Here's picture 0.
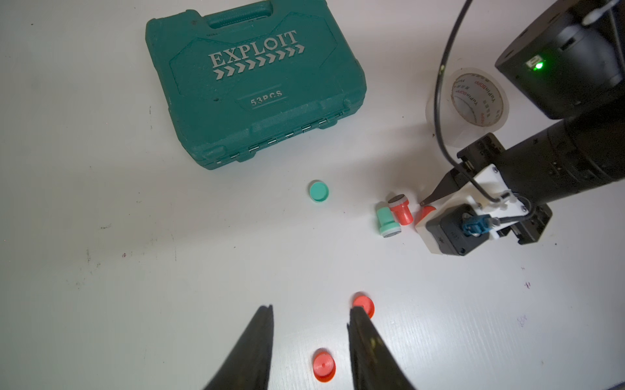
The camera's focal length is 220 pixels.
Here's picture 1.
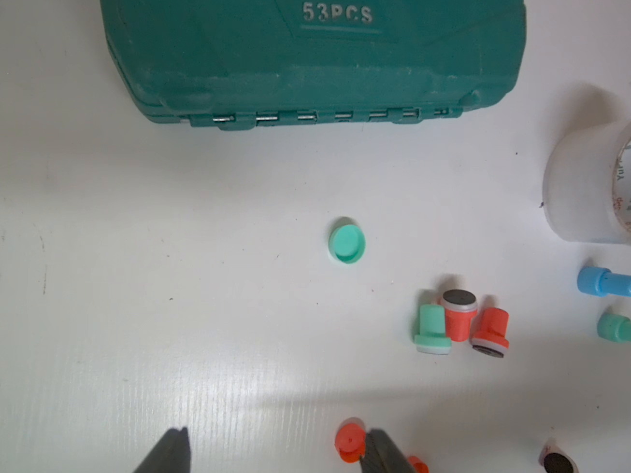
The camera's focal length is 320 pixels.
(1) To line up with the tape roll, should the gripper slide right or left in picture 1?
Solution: Right
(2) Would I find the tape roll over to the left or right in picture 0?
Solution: Right
